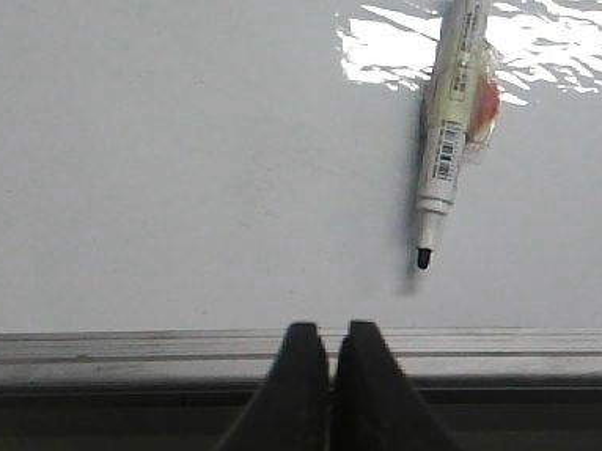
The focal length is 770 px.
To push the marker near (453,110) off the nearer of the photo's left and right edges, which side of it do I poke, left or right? left
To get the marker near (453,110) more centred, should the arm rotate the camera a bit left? no
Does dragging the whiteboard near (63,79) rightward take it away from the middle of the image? no
